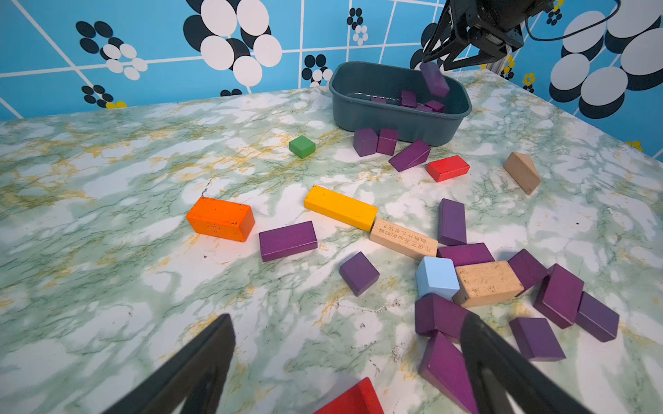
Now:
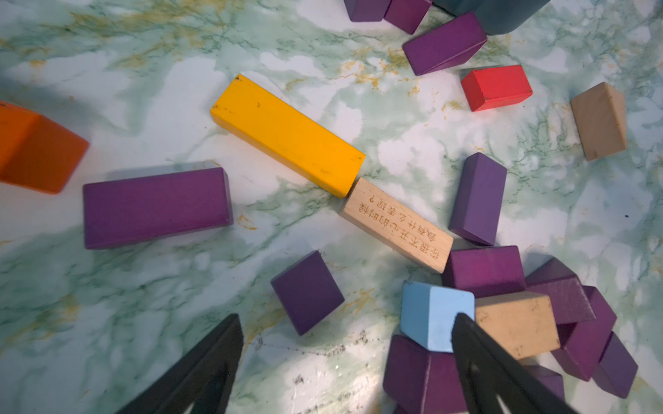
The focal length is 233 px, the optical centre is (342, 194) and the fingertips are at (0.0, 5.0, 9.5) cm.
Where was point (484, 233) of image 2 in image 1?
[458, 237]
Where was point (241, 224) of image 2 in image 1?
[321, 248]
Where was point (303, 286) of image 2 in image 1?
[356, 267]
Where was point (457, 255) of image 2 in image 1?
[442, 249]
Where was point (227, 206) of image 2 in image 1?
[316, 235]
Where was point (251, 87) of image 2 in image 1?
[320, 188]
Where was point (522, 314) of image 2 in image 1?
[488, 269]
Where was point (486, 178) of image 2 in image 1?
[450, 210]
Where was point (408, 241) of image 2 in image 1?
[410, 244]
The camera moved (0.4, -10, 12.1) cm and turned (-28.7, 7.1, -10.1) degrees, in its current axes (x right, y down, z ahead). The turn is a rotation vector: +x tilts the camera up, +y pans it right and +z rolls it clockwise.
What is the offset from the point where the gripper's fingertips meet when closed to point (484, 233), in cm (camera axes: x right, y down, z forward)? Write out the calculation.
In image 1: (458, 237)
Lens distortion: small
Without the rotation = (458, 237) rotated by (28.7, -7.1, 10.1) degrees = (426, 136)
Shift in y = 136 − 233 = -97 px
Pixels from centre = 136 − 194 = -58 px
Depth = (focal length × move down − pixels from centre × move ahead) / shift = (233 × (-10) − (-58) × 12.1) / (-97) = (-2330 − (-701.8)) / (-97) = -1628.2 / (-97) = 16.8 cm
Right of the camera = (x − centre x) × depth / focal length = (484 − 342) × 16.8 / 233 = 10.2 cm
Down from the camera = (y − centre y) × depth / focal length = (233 − 194) × 16.8 / 233 = 2.8 cm
Offset = (right, down, depth) − fingertips = (10.2, 2.8, 16.8) − (0.0, 5.0, 9.5) = (10.2, -2.2, 7.3) cm
Is that point where the fingertips would close? no
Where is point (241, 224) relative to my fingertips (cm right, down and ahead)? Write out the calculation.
In image 1: (321, 248)
Lens distortion: small
Without the rotation = (321, 248) rotated by (28.7, -7.1, 10.1) degrees = (292, 122)
Shift in y = 122 − 224 = -102 px
Pixels from centre = 122 − 194 = -72 px
Depth = (focal length × move down − pixels from centre × move ahead) / shift = (233 × (-10) − (-72) × 12.1) / (-102) = (-2330 − (-871.2)) / (-102) = -1458.8 / (-102) = 14.3 cm
Right of the camera = (x − centre x) × depth / focal length = (241 − 342) × 14.3 / 233 = -6.2 cm
Down from the camera = (y − centre y) × depth / focal length = (224 − 194) × 14.3 / 233 = 1.8 cm
Offset = (right, down, depth) − fingertips = (-6.2, 1.8, 14.3) − (0.0, 5.0, 9.5) = (-6.2, -3.2, 4.8) cm
Is that point where the fingertips would close? no
